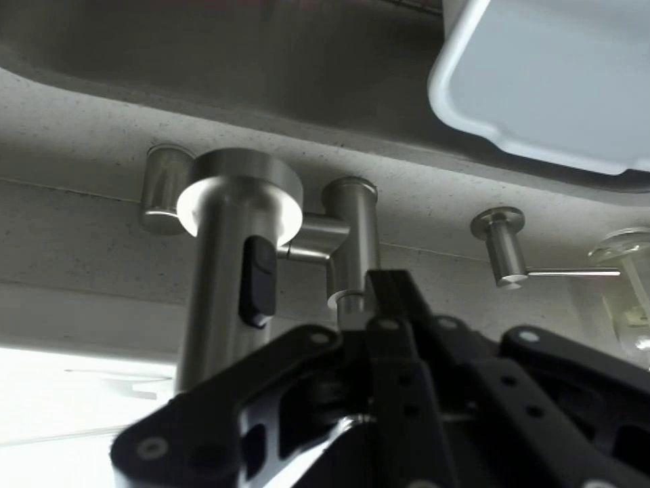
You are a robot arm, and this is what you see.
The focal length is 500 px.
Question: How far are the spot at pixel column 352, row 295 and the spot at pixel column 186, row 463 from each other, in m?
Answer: 0.326 meters

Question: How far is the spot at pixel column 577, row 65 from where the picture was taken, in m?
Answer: 0.524 meters

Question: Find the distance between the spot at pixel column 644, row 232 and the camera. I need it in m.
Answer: 0.533 meters

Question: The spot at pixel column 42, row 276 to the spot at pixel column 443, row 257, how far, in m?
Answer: 0.397 meters

